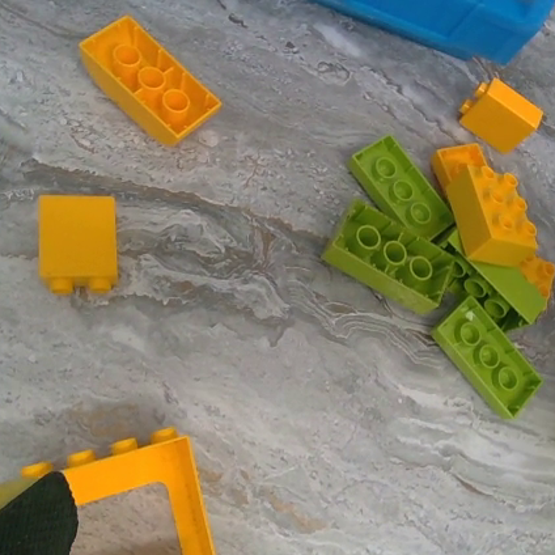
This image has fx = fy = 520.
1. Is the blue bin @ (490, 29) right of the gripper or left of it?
right
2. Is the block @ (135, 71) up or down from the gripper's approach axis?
up
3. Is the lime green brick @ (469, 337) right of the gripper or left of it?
right
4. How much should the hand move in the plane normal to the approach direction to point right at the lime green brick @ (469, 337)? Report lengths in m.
right: 0.084 metres, down: 0.062 metres
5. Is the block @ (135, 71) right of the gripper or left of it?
left
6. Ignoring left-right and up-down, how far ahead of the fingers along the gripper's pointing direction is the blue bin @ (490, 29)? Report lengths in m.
roughly 0.278 metres
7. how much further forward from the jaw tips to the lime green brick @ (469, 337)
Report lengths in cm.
roughly 18.3 centimetres
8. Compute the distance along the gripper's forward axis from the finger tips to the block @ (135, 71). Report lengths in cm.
roughly 20.6 centimetres
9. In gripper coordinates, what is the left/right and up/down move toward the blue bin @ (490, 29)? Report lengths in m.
right: 0.102 metres, up: 0.094 metres
